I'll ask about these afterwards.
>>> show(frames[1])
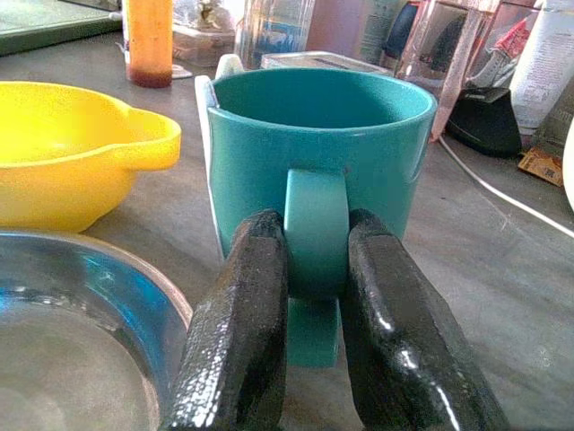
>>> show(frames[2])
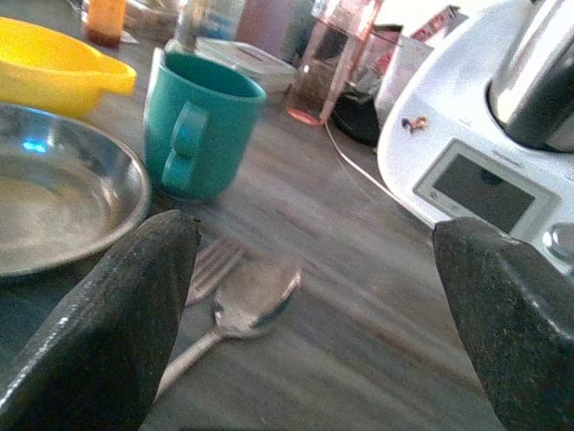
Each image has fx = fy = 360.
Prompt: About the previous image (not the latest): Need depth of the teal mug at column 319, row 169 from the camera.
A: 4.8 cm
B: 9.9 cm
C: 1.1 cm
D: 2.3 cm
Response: B

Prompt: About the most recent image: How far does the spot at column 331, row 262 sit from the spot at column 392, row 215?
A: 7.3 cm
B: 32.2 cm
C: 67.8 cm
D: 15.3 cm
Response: D

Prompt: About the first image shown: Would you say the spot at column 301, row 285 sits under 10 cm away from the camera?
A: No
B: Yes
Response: B

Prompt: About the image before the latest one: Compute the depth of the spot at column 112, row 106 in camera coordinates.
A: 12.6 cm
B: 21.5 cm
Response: B

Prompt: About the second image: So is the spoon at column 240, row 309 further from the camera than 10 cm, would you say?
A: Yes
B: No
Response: A

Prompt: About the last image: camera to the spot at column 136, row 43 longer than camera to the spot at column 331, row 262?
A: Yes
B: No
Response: A

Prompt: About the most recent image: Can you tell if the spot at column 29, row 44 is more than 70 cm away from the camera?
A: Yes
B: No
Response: B

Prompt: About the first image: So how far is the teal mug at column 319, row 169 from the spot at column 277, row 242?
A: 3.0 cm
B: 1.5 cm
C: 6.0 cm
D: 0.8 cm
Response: A

